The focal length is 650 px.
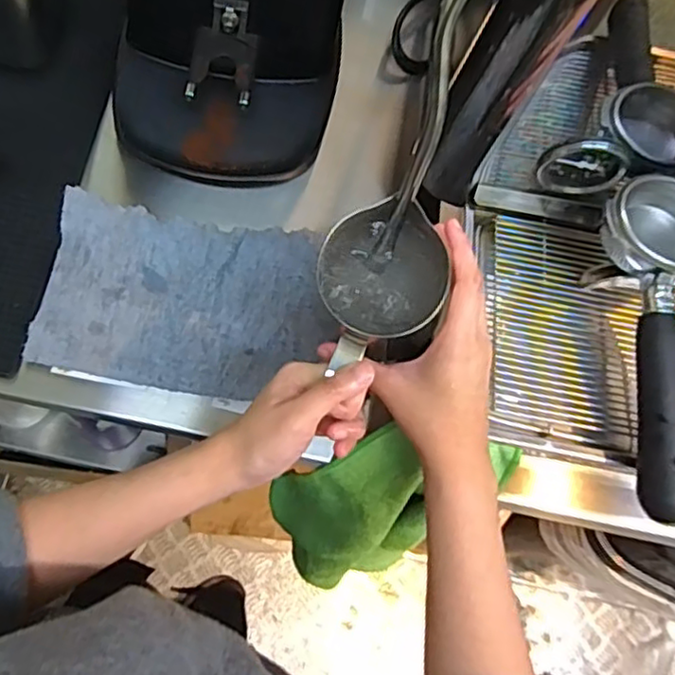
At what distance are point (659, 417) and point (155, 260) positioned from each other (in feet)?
1.244

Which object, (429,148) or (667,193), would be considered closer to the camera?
(429,148)

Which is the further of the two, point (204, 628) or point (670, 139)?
point (670, 139)

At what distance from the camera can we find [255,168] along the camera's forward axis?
0.563 metres

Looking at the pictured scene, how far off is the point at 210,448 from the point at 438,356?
0.143 metres

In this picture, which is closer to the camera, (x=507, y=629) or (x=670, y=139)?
(x=507, y=629)

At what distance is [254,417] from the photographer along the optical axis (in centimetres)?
37.5

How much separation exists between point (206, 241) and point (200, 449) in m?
0.234

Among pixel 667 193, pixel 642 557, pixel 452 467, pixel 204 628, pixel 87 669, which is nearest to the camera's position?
pixel 87 669

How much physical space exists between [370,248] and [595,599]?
1.222 meters

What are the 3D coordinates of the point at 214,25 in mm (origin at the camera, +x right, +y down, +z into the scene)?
(-105, -263, 512)

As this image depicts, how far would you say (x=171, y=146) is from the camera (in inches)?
21.55

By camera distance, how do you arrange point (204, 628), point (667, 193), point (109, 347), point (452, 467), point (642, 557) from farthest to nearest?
point (642, 557) > point (109, 347) > point (667, 193) > point (452, 467) > point (204, 628)

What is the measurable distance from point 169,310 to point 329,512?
0.225 meters

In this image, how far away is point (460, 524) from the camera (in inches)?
15.06

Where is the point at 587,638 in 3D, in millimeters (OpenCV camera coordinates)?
(448, 556, 1379)

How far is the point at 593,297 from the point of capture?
50.9 cm

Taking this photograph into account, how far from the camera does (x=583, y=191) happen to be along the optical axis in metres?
0.467

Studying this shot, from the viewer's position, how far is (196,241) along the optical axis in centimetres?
54.9

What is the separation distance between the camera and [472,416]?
0.401 m

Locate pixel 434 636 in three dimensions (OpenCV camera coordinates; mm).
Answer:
(46, 157, 374)

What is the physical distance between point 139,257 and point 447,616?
0.355 m

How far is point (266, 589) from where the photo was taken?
4.184ft
